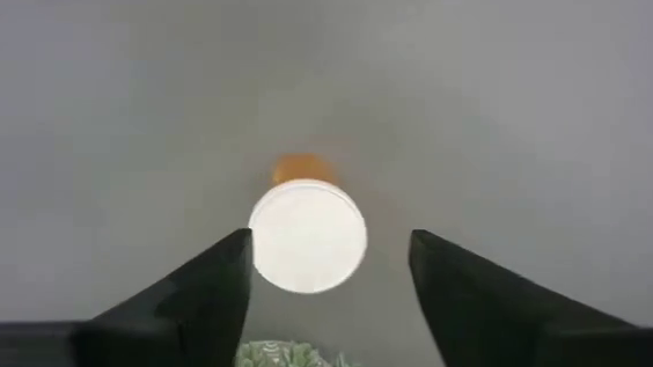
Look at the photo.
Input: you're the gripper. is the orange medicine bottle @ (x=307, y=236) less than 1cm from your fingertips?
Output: No.
